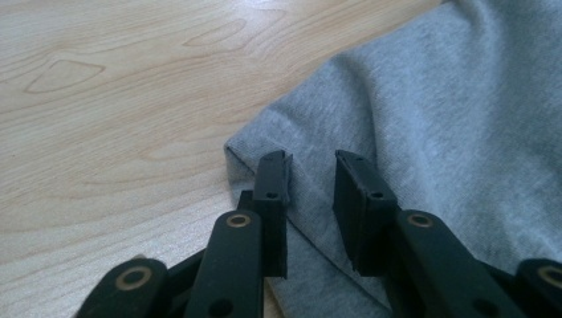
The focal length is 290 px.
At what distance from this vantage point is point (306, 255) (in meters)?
0.09

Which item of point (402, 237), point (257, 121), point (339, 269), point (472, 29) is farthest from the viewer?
point (472, 29)

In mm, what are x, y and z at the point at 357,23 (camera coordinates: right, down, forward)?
(45, -81, 171)

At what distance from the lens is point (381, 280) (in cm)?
8.7

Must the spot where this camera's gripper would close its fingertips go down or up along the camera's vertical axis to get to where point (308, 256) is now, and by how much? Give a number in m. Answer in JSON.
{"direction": "down", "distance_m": 0.024}

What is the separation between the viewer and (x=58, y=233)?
100 mm

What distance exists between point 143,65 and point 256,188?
96mm

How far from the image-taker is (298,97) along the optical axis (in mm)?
122

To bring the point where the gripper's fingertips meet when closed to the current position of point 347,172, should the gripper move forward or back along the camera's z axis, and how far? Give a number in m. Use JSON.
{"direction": "back", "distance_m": 0.028}

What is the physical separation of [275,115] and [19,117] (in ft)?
0.34

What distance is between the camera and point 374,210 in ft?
0.24

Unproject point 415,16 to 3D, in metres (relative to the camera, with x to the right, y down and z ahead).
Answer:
(0.086, -0.091, 0.183)

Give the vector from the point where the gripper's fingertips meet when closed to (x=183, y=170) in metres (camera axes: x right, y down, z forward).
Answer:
(-0.049, -0.003, 0.003)

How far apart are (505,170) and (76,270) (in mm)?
157

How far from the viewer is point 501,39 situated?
0.426 feet

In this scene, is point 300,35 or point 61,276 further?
point 300,35

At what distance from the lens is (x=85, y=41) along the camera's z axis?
0.13 meters

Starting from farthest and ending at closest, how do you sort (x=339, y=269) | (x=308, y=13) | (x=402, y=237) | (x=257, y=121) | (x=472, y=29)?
(x=308, y=13)
(x=472, y=29)
(x=257, y=121)
(x=339, y=269)
(x=402, y=237)

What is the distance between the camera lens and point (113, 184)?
0.11m

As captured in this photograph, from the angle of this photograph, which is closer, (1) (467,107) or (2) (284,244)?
(2) (284,244)

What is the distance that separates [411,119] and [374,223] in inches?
2.18

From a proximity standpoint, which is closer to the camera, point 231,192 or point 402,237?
point 402,237

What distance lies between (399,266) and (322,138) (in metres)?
0.06

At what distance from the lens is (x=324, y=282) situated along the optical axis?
8.9cm

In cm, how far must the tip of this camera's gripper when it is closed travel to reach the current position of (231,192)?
3.0

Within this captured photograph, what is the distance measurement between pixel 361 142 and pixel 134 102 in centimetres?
9.8

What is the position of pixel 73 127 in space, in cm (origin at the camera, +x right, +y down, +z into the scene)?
(-8.5, -1.3, 11.6)
